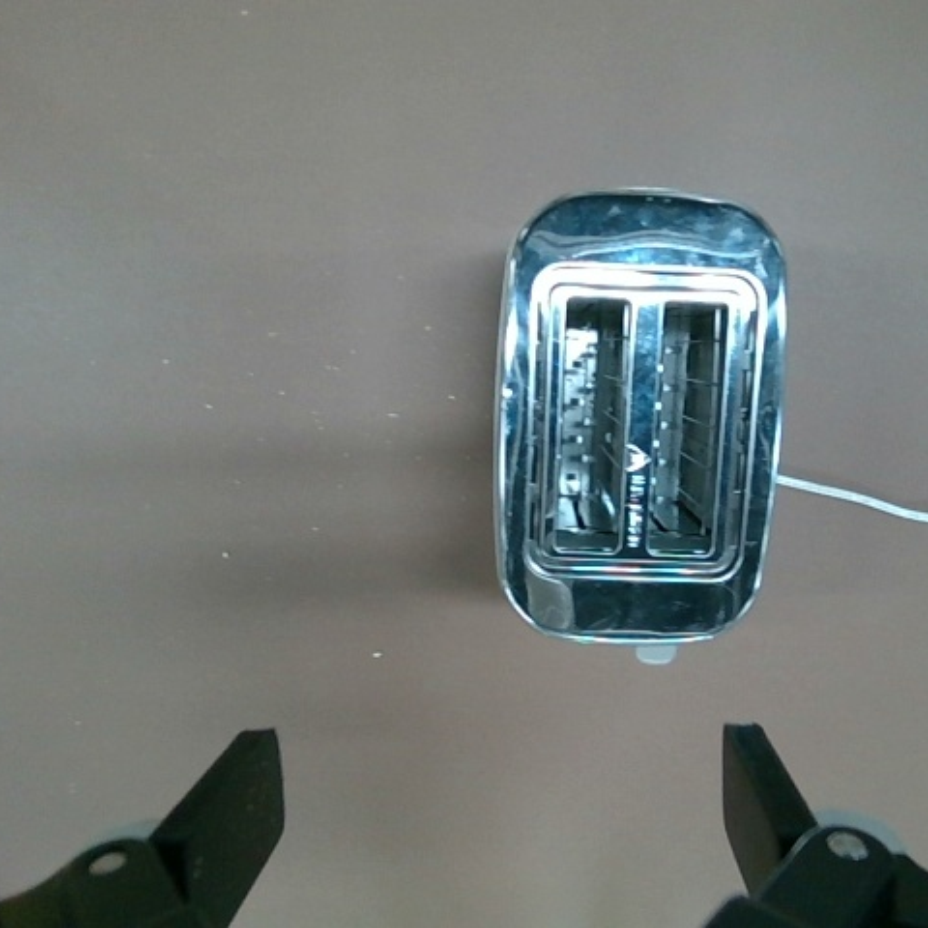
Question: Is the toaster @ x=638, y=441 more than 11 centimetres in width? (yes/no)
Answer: yes

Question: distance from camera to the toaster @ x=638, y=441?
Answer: Estimated at 407 millimetres.

